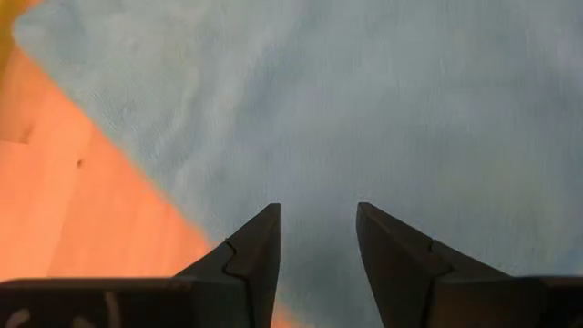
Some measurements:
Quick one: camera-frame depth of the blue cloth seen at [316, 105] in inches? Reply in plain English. Roughly 5.3 inches from the viewpoint.
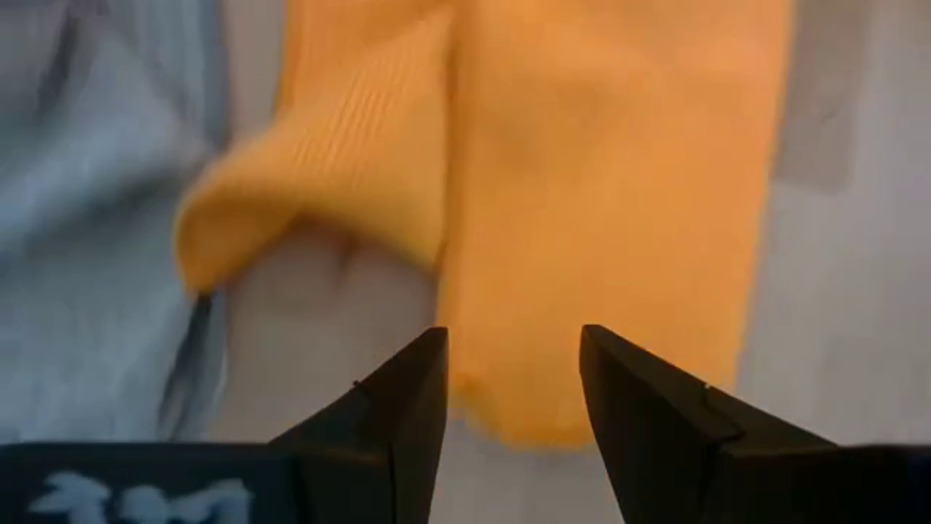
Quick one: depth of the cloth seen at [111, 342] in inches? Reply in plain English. Roughly 4.7 inches from the viewpoint.
